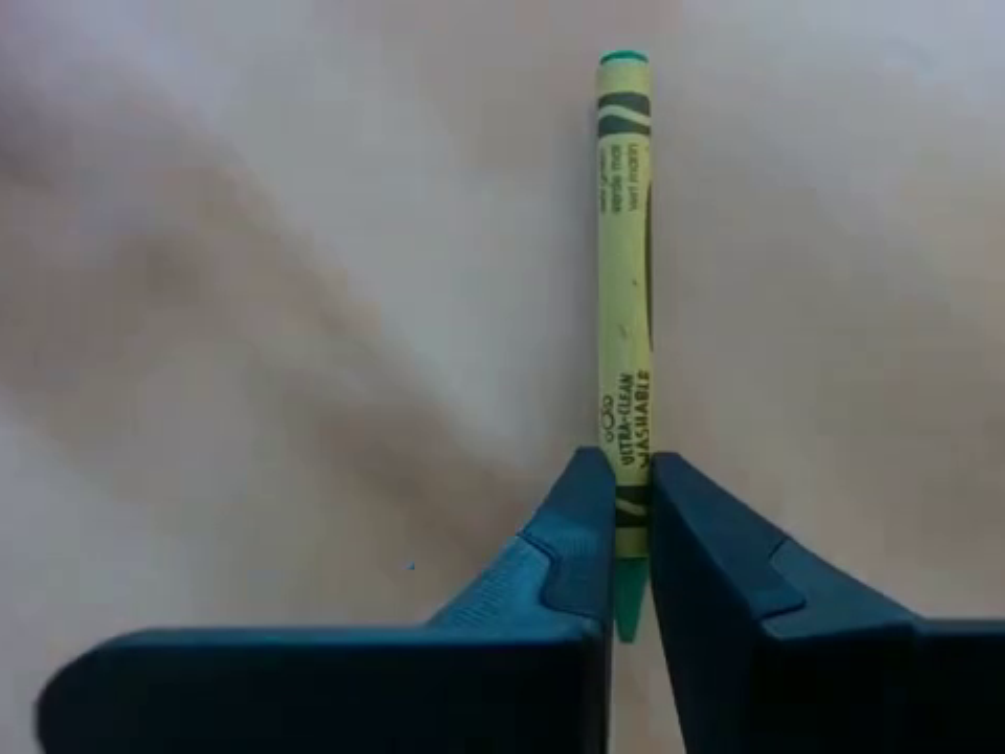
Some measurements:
The object referred to as the yellow-green crayon @ (624, 273) is roughly 9.4cm long.
